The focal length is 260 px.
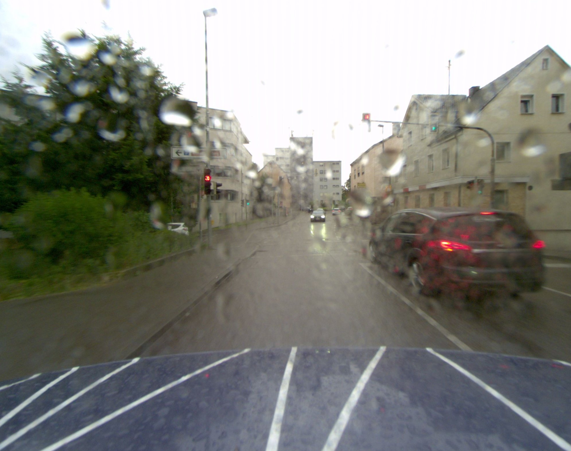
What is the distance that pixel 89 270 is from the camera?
5.61 m

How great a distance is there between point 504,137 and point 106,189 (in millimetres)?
21323

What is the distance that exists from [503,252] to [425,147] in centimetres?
1891

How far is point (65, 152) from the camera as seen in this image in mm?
10313

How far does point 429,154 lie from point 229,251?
1651cm

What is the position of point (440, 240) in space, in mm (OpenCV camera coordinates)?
(2525, 235, 4168)

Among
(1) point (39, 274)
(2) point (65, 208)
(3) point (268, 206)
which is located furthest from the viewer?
(3) point (268, 206)

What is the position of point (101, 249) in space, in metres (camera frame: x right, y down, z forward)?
(-4.09, 0.52, 6.05)

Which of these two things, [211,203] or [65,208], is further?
[211,203]

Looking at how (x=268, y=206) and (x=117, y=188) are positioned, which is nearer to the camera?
(x=117, y=188)

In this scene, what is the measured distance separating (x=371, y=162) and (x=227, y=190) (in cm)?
2038

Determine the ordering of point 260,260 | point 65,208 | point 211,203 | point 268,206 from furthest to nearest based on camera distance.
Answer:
1. point 268,206
2. point 211,203
3. point 260,260
4. point 65,208

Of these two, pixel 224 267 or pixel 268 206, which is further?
pixel 268 206

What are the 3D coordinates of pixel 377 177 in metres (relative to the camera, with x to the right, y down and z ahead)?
(11.68, -6.02, 32.46)

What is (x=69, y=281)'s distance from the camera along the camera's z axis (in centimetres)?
651

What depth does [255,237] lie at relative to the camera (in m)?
19.4

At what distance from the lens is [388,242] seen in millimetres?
6145

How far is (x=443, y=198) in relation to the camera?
17637 millimetres

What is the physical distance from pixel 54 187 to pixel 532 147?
24504 mm

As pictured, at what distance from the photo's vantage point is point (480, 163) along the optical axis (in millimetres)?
15044

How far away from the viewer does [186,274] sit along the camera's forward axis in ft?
23.4

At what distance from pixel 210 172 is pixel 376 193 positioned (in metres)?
23.8

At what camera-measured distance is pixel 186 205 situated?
2827 cm
